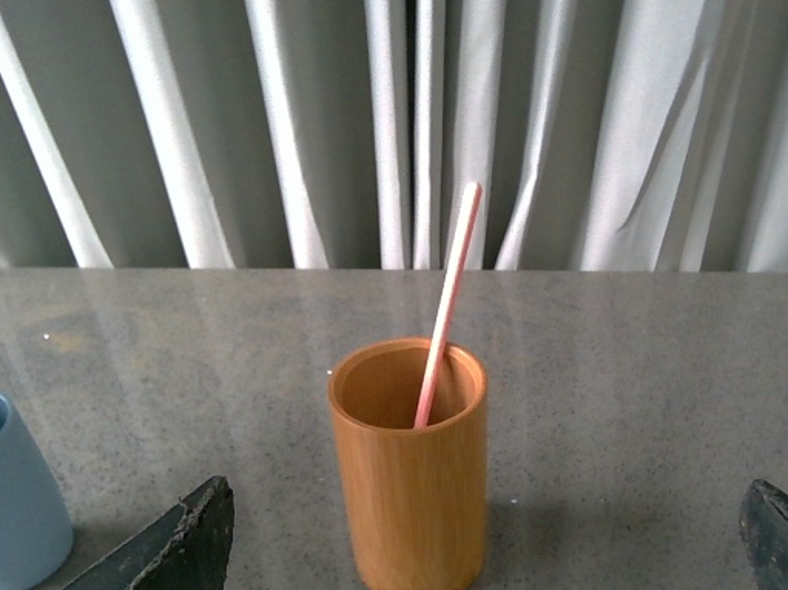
**Would the gripper have to move left or right to meet the blue cup?**
Left.

**Report the depth value at the blue cup. (Unit: cm)**
32.5 cm.

